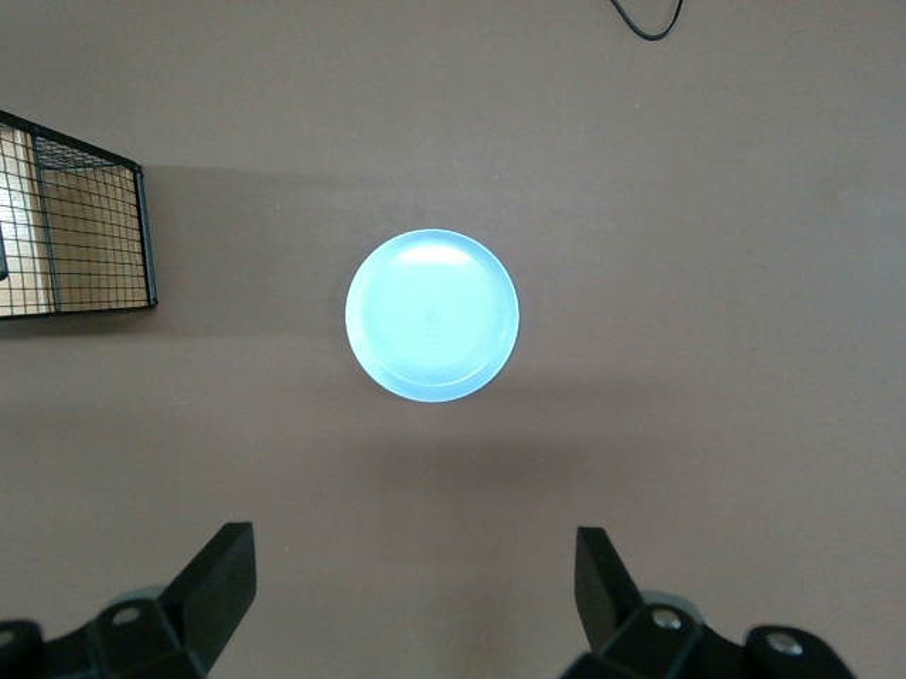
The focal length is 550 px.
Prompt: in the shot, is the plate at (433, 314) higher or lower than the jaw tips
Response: higher

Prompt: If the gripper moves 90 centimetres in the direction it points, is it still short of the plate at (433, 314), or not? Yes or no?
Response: no

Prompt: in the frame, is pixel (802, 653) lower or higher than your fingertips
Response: lower

